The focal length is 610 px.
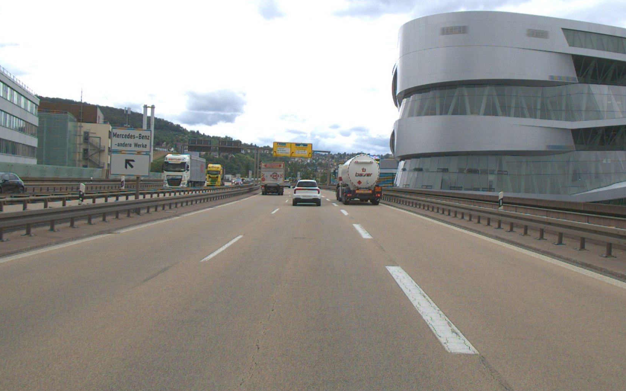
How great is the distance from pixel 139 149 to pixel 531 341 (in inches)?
844

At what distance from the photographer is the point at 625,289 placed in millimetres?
9169

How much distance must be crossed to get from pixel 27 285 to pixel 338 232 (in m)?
11.3

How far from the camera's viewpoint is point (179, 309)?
746 centimetres

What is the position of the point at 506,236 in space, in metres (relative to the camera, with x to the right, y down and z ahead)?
(5.52, 1.13, 17.40)

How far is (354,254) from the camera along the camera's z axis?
13.5 meters

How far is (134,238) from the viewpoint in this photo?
16.4 metres

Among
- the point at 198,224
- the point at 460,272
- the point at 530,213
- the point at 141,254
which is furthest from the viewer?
the point at 198,224

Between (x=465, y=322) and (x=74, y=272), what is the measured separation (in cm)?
664

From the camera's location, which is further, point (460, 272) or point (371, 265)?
point (371, 265)

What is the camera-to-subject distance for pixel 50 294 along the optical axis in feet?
27.5

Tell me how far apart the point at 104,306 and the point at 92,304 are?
1.03 ft

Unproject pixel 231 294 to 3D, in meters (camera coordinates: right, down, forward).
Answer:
(-1.12, 1.30, 8.56)

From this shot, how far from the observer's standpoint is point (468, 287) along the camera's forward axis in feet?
30.4

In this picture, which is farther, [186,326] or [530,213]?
[530,213]

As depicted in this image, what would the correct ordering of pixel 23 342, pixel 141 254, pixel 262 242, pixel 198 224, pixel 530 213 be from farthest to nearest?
pixel 198 224
pixel 530 213
pixel 262 242
pixel 141 254
pixel 23 342

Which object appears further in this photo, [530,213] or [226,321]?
[530,213]

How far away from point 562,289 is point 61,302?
277 inches

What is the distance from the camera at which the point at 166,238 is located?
16.6 meters

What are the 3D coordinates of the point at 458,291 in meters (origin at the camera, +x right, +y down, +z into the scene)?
(2.12, 1.34, 8.91)

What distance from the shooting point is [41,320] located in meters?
6.88

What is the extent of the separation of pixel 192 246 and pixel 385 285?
6.65 metres

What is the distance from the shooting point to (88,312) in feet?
24.1
